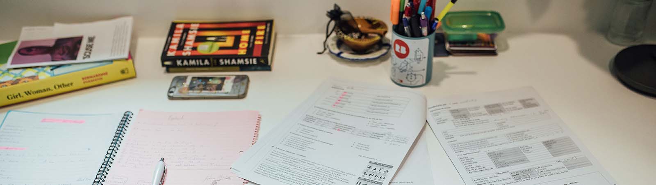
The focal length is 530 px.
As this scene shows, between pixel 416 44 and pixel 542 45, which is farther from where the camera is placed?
pixel 542 45

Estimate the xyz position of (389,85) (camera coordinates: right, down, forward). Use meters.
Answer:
(0.12, -0.01, 1.02)

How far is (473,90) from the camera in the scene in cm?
100

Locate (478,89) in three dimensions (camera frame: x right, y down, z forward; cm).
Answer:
(28, -1, 101)

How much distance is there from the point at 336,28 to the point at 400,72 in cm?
20

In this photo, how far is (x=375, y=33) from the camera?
110 cm

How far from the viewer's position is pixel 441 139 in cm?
88

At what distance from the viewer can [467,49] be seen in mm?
1104

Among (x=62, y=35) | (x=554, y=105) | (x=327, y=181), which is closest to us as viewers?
(x=327, y=181)

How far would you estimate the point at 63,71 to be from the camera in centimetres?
102

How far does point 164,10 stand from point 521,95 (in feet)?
2.49

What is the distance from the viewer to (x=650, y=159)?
83 cm

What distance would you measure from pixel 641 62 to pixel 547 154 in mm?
341

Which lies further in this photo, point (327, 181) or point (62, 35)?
point (62, 35)

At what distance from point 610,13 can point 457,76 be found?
0.39 m

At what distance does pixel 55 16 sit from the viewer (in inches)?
45.9

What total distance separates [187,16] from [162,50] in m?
0.10

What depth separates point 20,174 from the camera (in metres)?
0.83

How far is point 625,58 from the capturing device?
1.03 metres

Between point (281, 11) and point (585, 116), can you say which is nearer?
point (585, 116)

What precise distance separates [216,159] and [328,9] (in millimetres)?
454

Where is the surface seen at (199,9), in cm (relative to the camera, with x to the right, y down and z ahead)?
(-28, -18, 116)

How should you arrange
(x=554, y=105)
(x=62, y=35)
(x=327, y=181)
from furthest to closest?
1. (x=62, y=35)
2. (x=554, y=105)
3. (x=327, y=181)
